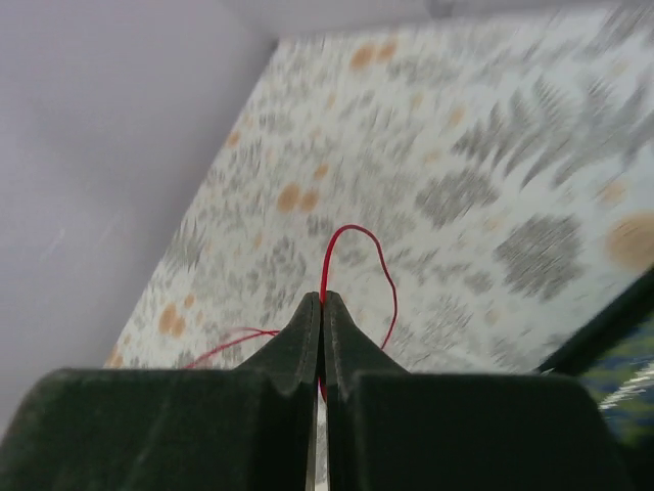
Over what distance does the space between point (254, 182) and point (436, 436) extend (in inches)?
21.90

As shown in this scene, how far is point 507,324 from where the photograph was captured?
0.909 feet

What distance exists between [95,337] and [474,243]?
2.198ft

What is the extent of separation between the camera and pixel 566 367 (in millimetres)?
217

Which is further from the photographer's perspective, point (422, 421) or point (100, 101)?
point (100, 101)

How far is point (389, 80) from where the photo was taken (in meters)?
0.454

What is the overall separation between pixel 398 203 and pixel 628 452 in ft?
0.822

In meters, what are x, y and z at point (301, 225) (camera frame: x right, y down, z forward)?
(-0.029, -0.028, 0.462)

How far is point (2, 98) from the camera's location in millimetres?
530

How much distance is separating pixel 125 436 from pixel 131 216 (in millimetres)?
723

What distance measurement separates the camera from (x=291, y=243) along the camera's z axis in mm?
463

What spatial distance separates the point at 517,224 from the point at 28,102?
635mm

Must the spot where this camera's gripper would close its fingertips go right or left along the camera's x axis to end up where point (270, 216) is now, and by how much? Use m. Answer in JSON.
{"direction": "left", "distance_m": 0.071}

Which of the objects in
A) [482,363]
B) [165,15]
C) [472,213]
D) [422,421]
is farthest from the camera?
[165,15]

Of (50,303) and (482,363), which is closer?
(482,363)

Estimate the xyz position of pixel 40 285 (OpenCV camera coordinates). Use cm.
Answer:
(-45.2, 5.6, 62.5)

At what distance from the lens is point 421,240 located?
0.349m

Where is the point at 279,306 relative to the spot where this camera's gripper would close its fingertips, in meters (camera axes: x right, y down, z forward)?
(-0.051, 0.042, 0.288)

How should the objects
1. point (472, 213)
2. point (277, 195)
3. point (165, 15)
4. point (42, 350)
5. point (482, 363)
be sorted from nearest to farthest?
point (482, 363)
point (472, 213)
point (277, 195)
point (165, 15)
point (42, 350)

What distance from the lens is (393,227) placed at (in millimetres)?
373

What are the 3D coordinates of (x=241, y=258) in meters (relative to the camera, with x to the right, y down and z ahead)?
(-0.111, 0.011, 0.519)

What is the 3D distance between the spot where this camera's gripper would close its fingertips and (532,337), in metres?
0.183

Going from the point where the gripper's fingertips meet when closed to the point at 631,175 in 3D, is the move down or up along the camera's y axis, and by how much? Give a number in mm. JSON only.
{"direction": "up", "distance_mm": 68}

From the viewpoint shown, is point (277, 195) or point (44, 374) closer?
point (277, 195)

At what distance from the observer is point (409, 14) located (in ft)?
1.508

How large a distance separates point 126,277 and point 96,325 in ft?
0.320

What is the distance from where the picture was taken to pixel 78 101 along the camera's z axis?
0.581 m
